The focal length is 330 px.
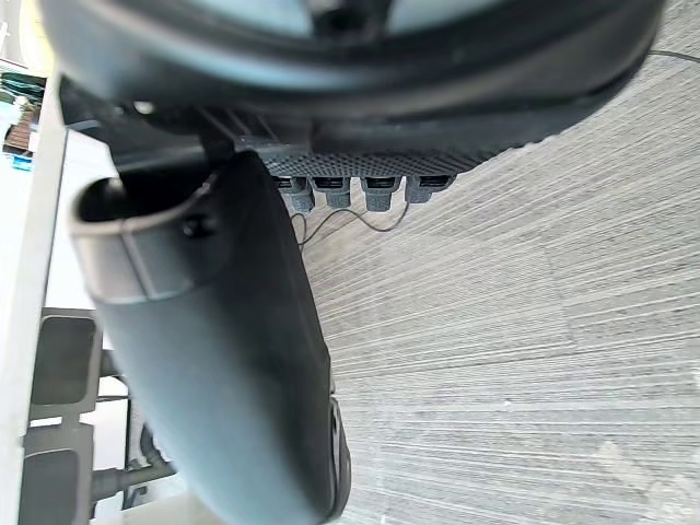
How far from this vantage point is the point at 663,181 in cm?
50.2

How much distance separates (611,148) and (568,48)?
2.212ft

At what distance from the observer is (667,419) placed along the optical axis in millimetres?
471

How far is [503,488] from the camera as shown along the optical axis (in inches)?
25.03

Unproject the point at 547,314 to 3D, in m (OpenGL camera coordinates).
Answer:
(0.357, -0.089, -0.610)

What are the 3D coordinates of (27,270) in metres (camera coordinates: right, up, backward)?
(-0.747, -0.010, -0.748)

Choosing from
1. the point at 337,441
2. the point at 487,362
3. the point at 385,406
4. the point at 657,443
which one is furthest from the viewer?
the point at 385,406

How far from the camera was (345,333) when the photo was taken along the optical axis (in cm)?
104.5

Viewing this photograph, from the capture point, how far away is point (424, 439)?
30.77 inches

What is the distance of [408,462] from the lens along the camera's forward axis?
0.812 metres

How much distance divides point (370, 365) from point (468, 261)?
41.7 centimetres

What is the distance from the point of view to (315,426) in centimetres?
6.4

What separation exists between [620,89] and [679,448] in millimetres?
642

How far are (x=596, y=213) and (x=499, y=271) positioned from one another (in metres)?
0.195

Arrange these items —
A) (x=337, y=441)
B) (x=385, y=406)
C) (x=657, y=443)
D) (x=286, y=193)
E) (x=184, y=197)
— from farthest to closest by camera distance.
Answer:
1. (x=385, y=406)
2. (x=657, y=443)
3. (x=286, y=193)
4. (x=337, y=441)
5. (x=184, y=197)

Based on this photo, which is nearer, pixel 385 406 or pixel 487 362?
pixel 487 362

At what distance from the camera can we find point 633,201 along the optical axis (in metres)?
0.529

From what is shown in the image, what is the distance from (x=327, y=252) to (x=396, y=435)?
2.007ft

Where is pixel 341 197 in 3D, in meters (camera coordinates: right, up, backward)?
(-0.005, 0.028, -0.135)

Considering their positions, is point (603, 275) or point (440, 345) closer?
point (603, 275)

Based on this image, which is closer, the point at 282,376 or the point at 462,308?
the point at 282,376

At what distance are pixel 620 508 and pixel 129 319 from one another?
73.2 centimetres

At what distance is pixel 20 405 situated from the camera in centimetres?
67.8
